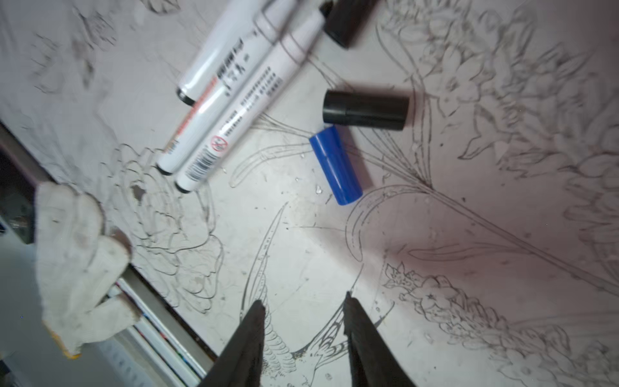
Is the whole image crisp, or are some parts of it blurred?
Some parts are blurred, especially towards the edges of the image.
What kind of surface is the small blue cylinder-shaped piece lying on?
It is lying on a pale surface with a floral line pattern.
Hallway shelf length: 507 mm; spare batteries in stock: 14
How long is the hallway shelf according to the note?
507 mm
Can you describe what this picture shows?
A dark two-fingered gripper is above a patterned tabletop holding white markers and some small cap-like pieces, with a pale cloth-like item off to the left.
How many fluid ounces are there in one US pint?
There are 16 US fluid ounces in one US pint.
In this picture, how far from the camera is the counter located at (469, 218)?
97 mm.
